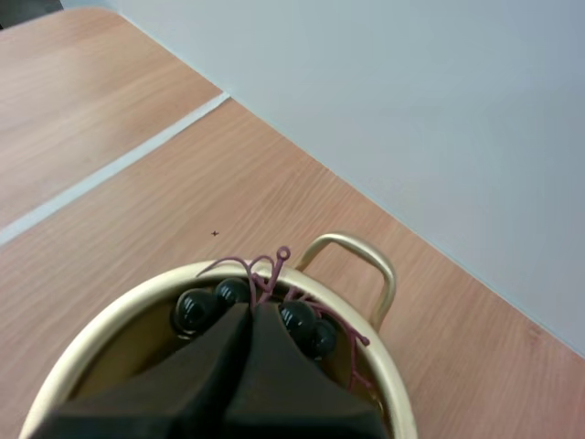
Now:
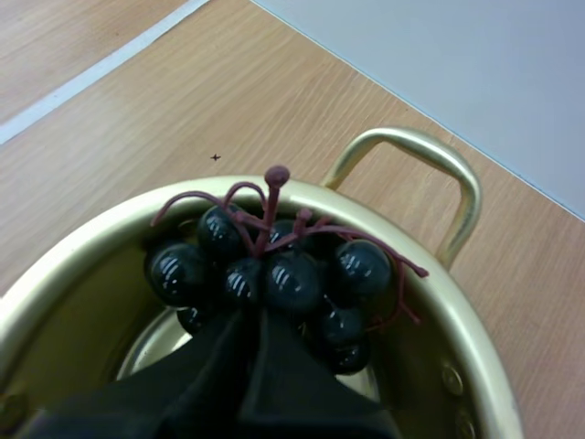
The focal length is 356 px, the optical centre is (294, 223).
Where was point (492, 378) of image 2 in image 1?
[397, 402]
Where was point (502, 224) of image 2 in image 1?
[433, 293]
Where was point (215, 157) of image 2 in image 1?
[214, 233]
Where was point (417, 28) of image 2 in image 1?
[375, 136]
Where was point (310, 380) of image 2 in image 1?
on the gripper
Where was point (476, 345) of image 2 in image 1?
[389, 380]
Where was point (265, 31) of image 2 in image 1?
[258, 134]
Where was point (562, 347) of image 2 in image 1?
[475, 392]
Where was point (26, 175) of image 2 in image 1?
[64, 242]
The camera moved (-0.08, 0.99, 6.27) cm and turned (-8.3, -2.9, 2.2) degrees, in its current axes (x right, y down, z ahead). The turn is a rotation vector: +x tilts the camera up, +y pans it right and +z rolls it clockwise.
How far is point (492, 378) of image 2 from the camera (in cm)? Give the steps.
Match in image 1: (397, 402)
Lens distortion: small
Corrected for the turn = (397, 402) rotated by (8.3, 2.9, -2.2) degrees = (416, 339)
Disparity in x = 416 - 492 = -76 px
Pixels from centre = 416 - 294 = 122 px
Depth = (focal length * move right - pixels from centre * move ahead) / disparity = (356 * (-0.08) - 122 * 6.27) / (-76) = (-28.48 - 764.94) / (-76) = -793.42 / (-76) = 10.4 cm
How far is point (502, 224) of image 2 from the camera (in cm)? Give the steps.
Match in image 1: (433, 293)
Lens distortion: small
Corrected for the turn = (433, 293) rotated by (8.3, 2.9, -2.2) degrees = (453, 236)
Disparity in x = 453 - 502 = -49 px
Pixels from centre = 453 - 294 = 159 px
Depth = (focal length * move right - pixels from centre * move ahead) / disparity = (356 * (-0.08) - 159 * 6.27) / (-49) = (-28.48 - 996.93) / (-49) = -1025.41 / (-49) = 20.9 cm
